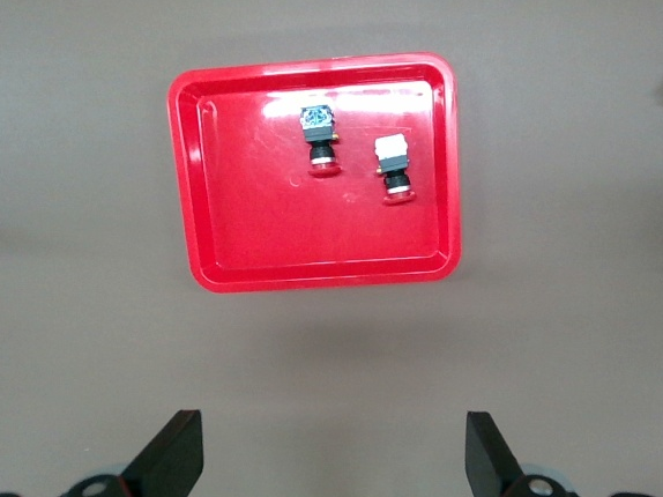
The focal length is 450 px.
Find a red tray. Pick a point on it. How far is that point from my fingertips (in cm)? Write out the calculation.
Where the fingertips would meet: pixel (335, 421), depth: about 16.4 cm
Red tray: pixel (326, 276), depth: about 55.0 cm
Forward = object depth - fingertip depth = 55.0 - 16.4 = 38.6 cm
Right of the fingertips: about -3.6 cm
Down from the fingertips: about -3.2 cm
Straight-line distance = sqrt(forward^2 + right^2 + down^2) = sqrt(38.6^2 + (-3.6)^2 + (-3.2)^2) = 38.9 cm
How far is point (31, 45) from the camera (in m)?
0.532
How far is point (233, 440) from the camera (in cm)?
62.6
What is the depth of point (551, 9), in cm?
51.1
